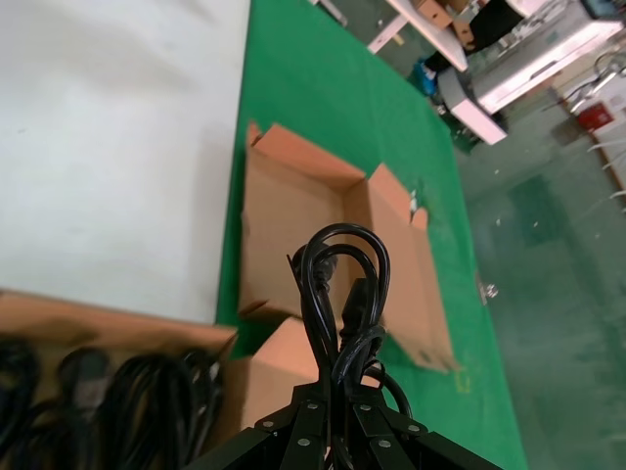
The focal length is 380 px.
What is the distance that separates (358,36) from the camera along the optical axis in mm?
2609

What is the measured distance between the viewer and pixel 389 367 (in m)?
0.52

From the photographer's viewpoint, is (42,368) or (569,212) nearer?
(42,368)

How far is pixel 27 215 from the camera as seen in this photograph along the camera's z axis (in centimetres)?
31.9

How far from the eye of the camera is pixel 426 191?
0.82 metres

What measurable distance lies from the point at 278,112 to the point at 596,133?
7783 millimetres

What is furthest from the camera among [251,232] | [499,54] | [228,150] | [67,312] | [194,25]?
[499,54]

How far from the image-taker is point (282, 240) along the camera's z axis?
48.8cm

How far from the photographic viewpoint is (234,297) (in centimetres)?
41.5

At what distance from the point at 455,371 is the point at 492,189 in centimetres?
322.8

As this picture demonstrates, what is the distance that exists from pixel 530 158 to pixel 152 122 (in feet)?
16.47

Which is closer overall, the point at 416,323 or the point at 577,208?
the point at 416,323

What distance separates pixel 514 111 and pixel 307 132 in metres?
5.17

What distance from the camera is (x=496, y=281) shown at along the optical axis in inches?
110.51

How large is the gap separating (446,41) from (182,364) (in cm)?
145.9

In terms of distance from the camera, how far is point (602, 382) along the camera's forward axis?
3.44m

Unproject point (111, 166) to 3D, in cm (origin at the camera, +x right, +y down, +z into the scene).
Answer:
(-20.6, -7.1, 38.6)

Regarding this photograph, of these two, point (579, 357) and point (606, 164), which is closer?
point (579, 357)

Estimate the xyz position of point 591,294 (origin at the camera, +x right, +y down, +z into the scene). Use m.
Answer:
(3.023, 0.620, 4.148)

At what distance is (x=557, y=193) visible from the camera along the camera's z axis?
462.6cm

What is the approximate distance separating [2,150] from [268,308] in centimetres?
27.1

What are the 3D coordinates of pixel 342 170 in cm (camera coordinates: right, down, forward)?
(4.1, -9.8, 56.6)

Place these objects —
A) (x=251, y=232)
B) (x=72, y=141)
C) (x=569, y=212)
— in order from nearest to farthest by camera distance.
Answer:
(x=72, y=141) → (x=251, y=232) → (x=569, y=212)
